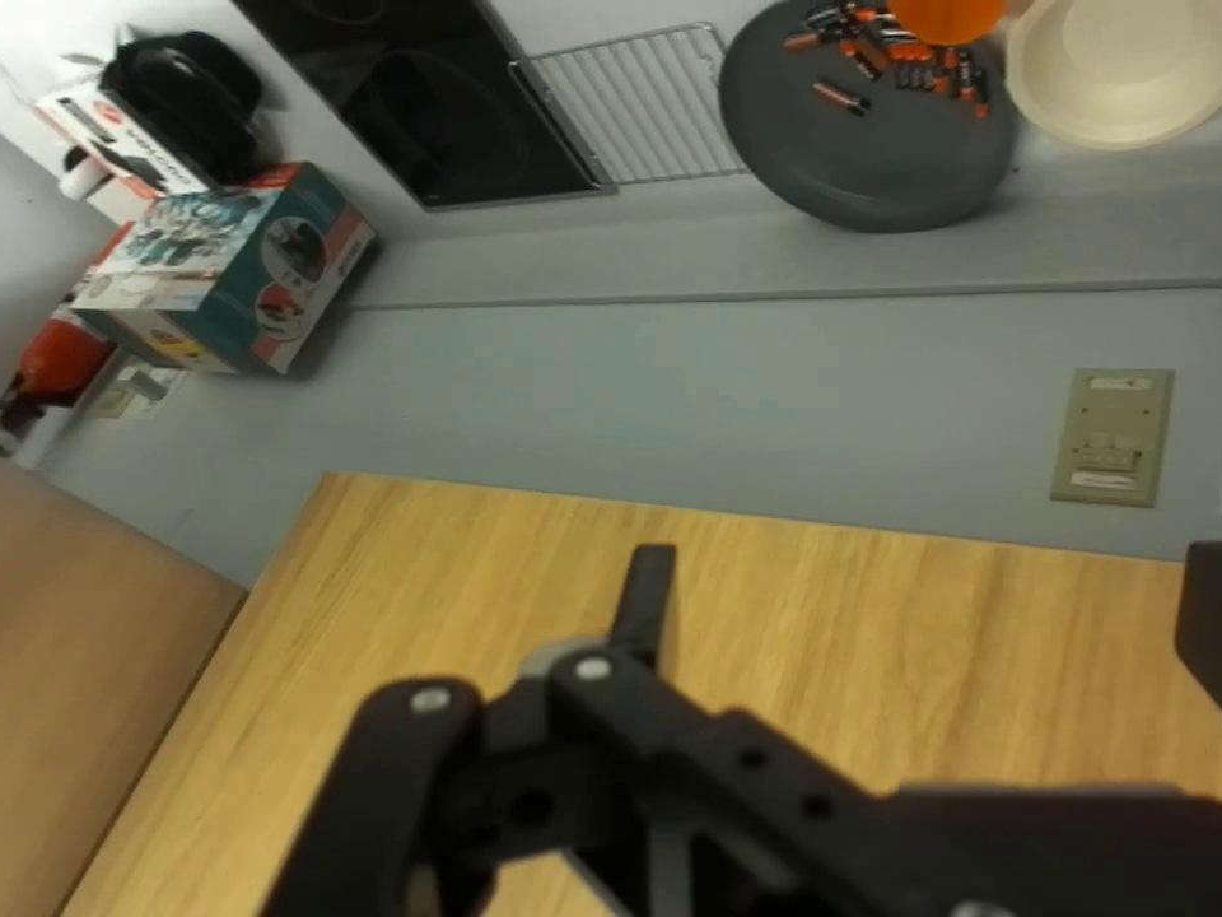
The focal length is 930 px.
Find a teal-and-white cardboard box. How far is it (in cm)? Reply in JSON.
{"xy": [208, 291], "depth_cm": 109.2}
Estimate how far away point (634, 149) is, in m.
0.953
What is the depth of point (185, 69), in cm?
105.4
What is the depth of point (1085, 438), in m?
0.693
